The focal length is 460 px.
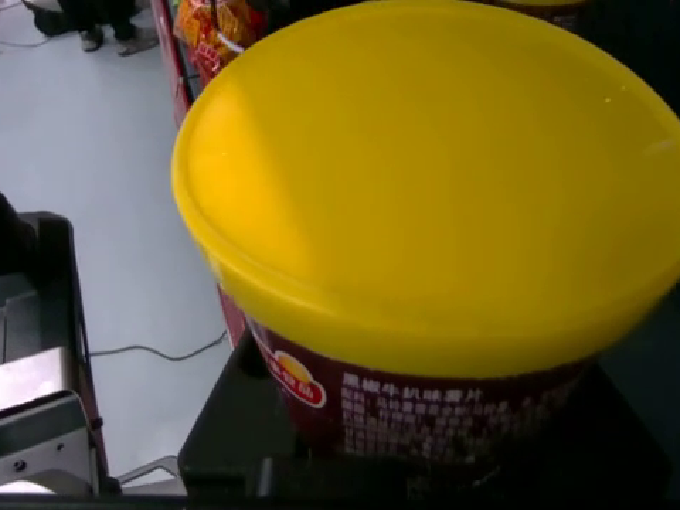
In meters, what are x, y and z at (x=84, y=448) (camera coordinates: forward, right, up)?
(0.449, -0.241, -0.183)

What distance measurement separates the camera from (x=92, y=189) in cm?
183.1

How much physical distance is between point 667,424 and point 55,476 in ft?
1.589

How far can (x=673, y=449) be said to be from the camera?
0.874 feet

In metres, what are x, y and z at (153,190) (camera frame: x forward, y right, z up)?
(1.767, -0.692, 0.241)

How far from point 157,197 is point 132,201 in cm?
9.8

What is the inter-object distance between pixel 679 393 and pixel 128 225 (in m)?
1.705

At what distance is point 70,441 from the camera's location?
0.452 meters

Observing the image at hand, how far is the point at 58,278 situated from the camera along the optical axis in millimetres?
541

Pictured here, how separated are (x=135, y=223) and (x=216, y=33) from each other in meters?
1.321

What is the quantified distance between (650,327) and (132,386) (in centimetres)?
131.5

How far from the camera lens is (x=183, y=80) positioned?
56.4 centimetres

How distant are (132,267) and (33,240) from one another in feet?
3.502

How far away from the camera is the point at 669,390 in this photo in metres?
0.287

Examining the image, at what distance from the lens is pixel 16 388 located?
452mm

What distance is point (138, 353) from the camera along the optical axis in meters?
1.376

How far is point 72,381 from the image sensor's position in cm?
46.1

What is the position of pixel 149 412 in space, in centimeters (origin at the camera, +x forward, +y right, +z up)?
(126.1, -50.5, -42.1)
